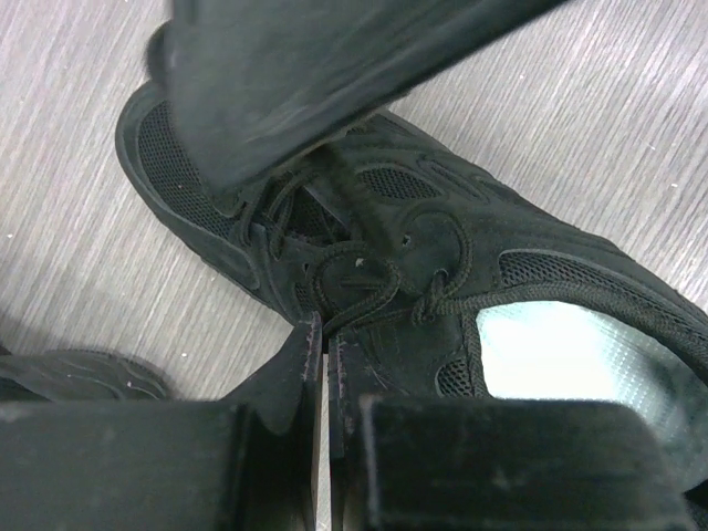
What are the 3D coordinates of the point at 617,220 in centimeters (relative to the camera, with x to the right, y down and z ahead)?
(12.1, -2.1, 22.4)

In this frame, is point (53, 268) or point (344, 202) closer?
point (344, 202)

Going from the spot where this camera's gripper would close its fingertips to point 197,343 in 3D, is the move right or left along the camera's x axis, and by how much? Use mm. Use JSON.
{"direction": "left", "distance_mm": 75}

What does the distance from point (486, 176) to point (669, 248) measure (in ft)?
0.342

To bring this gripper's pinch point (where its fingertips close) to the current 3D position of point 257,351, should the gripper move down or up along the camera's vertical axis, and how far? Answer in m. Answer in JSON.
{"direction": "down", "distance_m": 0.026}

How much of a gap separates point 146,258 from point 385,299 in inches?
6.73

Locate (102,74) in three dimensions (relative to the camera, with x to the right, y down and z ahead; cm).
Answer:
(-14.5, -11.0, 26.7)

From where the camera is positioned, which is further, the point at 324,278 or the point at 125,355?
the point at 125,355

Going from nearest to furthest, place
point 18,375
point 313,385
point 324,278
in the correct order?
point 313,385
point 324,278
point 18,375

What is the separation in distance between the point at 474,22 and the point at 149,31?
0.277 metres

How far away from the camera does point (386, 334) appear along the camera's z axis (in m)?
0.148

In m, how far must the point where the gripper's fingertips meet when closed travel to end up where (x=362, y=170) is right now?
0.058

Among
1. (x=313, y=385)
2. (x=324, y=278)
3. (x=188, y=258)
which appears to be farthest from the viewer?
(x=188, y=258)

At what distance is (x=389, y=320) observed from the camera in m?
0.147

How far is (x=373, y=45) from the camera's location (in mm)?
47

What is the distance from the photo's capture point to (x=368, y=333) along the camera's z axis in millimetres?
149

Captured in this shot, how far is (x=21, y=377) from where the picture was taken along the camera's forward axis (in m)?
0.212

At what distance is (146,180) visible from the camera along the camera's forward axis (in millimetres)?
200

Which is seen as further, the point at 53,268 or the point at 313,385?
the point at 53,268

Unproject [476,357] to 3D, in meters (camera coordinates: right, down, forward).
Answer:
(0.037, 0.028, 0.145)

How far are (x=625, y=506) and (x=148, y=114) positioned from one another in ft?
0.688

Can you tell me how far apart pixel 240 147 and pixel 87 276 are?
0.249m

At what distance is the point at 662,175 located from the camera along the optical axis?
0.221 meters

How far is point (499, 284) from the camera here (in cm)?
14.0

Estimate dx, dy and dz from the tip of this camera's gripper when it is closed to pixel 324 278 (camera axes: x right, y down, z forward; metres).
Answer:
(0.000, -0.014, 0.015)

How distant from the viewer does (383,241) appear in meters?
0.149

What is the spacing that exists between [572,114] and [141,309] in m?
0.243
